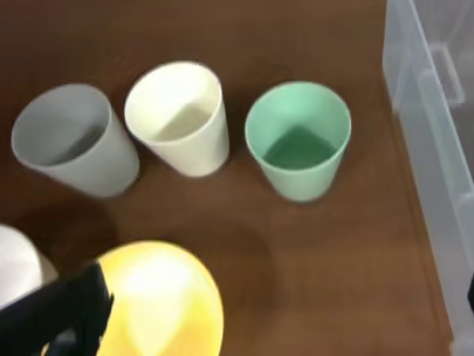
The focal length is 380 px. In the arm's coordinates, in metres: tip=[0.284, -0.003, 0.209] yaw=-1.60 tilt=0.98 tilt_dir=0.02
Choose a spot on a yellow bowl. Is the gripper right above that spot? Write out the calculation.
Yellow bowl: pixel (158, 298)
Going straight down, the gripper lands at: (311, 335)
Error right in the image ≈ -0.120 m
Error up in the image ≈ 0.026 m
Image right, in the arm's axes = (cos(yaw), sin(yaw)) = (cos(-1.60), sin(-1.60)) = (-0.029, -1.000)
Image up, in the arm's axes = (-sin(yaw), cos(yaw)) = (1.000, -0.029)
Move = error right × image right + error up × image up = -0.120 × (-0.029, -1.000) + 0.026 × (1.000, -0.029) = (0.029, 0.119) m
New position = tip + move = (0.284, -0.003) + (0.029, 0.119) = (0.313, 0.116) m
Distance to move = √(0.029² + 0.119²) = 0.122 m
Lined up (within 0.02 m)? 0.122 ≥ 0.02, so no
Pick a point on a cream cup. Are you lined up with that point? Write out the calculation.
Cream cup: pixel (178, 115)
Going straight down, the gripper lands at: (311, 335)
Error right in the image ≈ -0.120 m
Error up in the image ≈ 0.182 m
Image right, in the arm's axes = (cos(yaw), sin(yaw)) = (cos(-1.60), sin(-1.60)) = (-0.029, -1.000)
Image up, in the arm's axes = (-sin(yaw), cos(yaw)) = (1.000, -0.029)
Move = error right × image right + error up × image up = -0.120 × (-0.029, -1.000) + 0.182 × (1.000, -0.029) = (0.185, 0.115) m
New position = tip + move = (0.284, -0.003) + (0.185, 0.115) = (0.469, 0.112) m
Distance to move = √(0.185² + 0.115²) = 0.218 m
Lined up (within 0.02 m)? 0.218 ≥ 0.02, so no
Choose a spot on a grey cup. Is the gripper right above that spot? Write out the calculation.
Grey cup: pixel (71, 138)
Going straight down, the gripper lands at: (311, 335)
Error right in the image ≈ -0.215 m
Error up in the image ≈ 0.156 m
Image right, in the arm's axes = (cos(yaw), sin(yaw)) = (cos(-1.60), sin(-1.60)) = (-0.029, -1.000)
Image up, in the arm's axes = (-sin(yaw), cos(yaw)) = (1.000, -0.029)
Move = error right × image right + error up × image up = -0.215 × (-0.029, -1.000) + 0.156 × (1.000, -0.029) = (0.162, 0.210) m
New position = tip + move = (0.284, -0.003) + (0.162, 0.210) = (0.446, 0.207) m
Distance to move = √(0.162² + 0.210²) = 0.265 m
Lined up (within 0.02 m)? 0.265 ≥ 0.02, so no
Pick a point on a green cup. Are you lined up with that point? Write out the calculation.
Green cup: pixel (295, 138)
Going straight down, the gripper lands at: (311, 335)
Error right in the image ≈ -0.013 m
Error up in the image ≈ 0.162 m
Image right, in the arm's axes = (cos(yaw), sin(yaw)) = (cos(-1.60), sin(-1.60)) = (-0.029, -1.000)
Image up, in the arm's axes = (-sin(yaw), cos(yaw)) = (1.000, -0.029)
Move = error right × image right + error up × image up = -0.013 × (-0.029, -1.000) + 0.162 × (1.000, -0.029) = (0.162, 0.008) m
New position = tip + move = (0.284, -0.003) + (0.162, 0.008) = (0.446, 0.005) m
Distance to move = √(0.162² + 0.008²) = 0.162 m
Lined up (within 0.02 m)? 0.162 ≥ 0.02, so no
